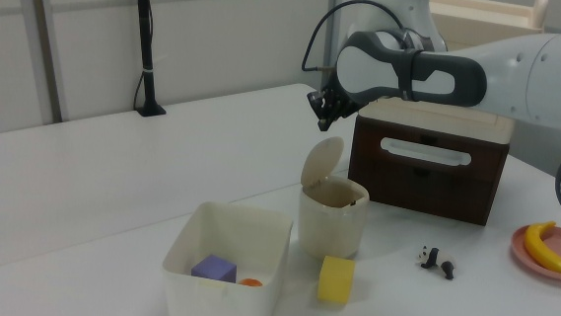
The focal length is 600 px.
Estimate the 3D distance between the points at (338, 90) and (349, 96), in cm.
2.2
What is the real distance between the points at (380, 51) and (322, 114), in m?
0.31
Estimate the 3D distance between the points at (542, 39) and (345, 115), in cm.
49.2
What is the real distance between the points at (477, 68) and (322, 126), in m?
0.48
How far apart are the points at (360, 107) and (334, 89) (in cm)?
9.8
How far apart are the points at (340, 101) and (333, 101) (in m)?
0.01
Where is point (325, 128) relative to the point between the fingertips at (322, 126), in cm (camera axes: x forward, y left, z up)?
-0.7, -0.6, -0.5
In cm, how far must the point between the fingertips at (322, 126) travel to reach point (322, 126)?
1.5
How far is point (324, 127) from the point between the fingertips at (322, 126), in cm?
1.6
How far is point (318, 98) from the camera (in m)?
1.09
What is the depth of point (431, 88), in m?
0.78
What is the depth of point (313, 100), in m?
1.09
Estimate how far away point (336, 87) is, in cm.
106.3
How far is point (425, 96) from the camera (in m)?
0.80
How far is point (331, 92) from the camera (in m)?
1.08
